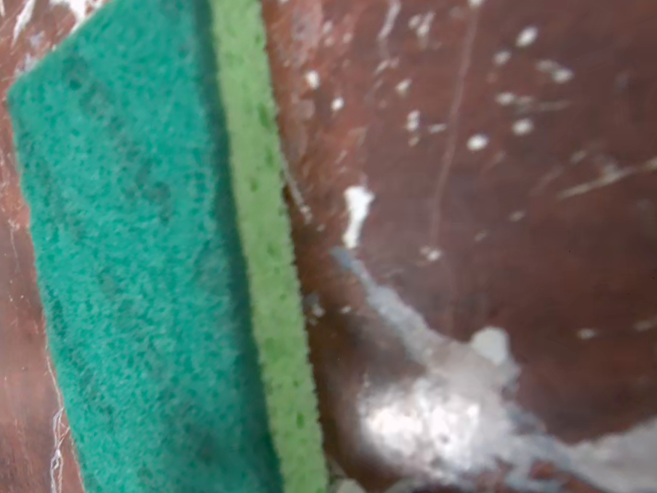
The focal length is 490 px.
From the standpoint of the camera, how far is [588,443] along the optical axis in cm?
7.8

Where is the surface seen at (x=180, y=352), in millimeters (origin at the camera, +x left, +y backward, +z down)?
(28, -89, 19)

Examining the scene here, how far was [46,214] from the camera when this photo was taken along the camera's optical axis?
10.9 cm

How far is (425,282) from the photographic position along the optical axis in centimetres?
8.7

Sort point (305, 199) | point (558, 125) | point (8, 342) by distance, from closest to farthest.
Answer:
point (558, 125)
point (305, 199)
point (8, 342)

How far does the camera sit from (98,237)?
99mm

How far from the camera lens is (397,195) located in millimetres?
88

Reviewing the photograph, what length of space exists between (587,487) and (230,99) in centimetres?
7.7

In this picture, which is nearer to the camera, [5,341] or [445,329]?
[445,329]

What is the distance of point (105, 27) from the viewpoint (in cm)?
9.0

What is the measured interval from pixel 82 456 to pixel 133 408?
33 millimetres

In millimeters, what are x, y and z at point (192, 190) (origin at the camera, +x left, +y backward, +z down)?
(24, -83, -9)

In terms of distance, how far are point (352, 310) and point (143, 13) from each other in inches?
2.47

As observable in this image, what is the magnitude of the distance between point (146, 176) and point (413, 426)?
65mm

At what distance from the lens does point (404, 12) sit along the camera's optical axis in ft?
0.278

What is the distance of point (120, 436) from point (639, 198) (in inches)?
3.99

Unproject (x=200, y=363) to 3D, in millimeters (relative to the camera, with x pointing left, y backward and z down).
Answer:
(24, -87, 20)

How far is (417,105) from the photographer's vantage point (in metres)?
0.085

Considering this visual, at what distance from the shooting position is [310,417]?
9.3 centimetres

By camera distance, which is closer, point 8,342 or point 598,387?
point 598,387

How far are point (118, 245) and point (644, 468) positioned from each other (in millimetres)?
91

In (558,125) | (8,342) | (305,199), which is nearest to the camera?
(558,125)

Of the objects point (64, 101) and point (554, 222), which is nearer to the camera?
point (554, 222)
